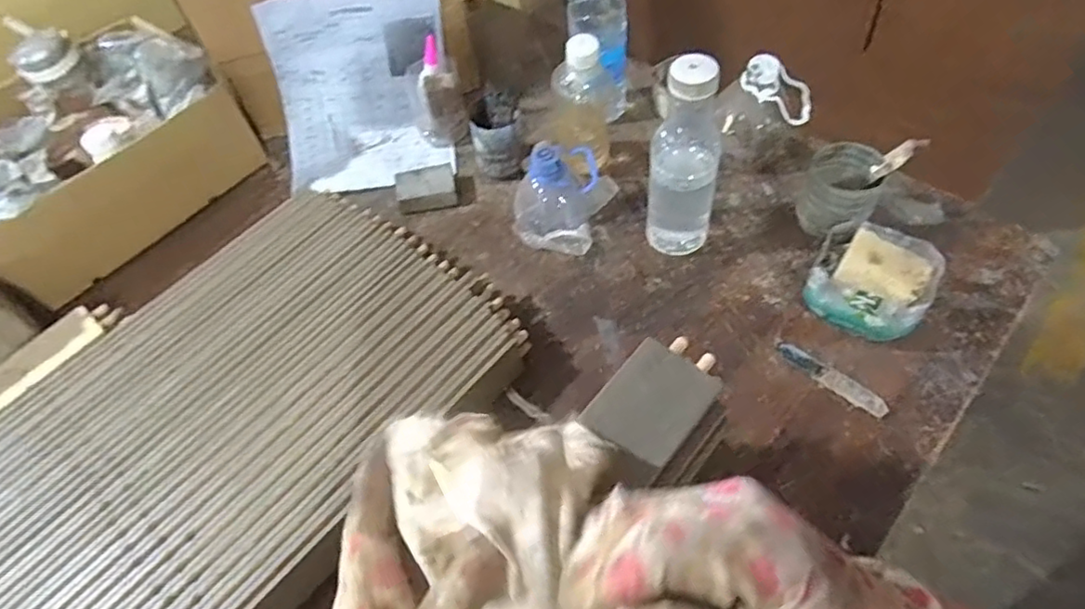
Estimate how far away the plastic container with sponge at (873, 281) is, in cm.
57.2
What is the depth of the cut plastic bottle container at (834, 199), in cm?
64.1
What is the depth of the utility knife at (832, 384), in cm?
55.9
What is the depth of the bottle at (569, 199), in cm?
67.5
